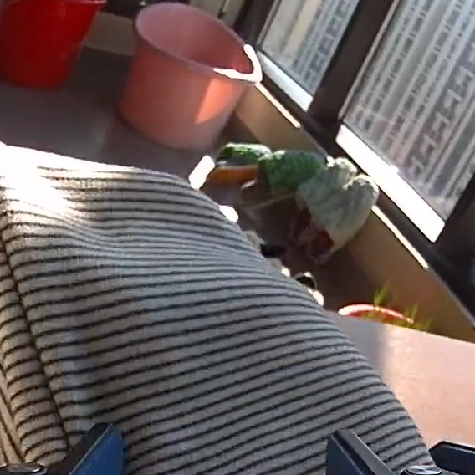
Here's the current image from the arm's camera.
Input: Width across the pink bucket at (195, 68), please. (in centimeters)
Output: 36.6
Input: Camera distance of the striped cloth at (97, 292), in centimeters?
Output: 16.7
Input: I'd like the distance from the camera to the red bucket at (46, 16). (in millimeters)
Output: 1731
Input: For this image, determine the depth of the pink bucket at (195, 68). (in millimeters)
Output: 1731
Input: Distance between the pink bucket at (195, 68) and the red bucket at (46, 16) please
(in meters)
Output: 0.502
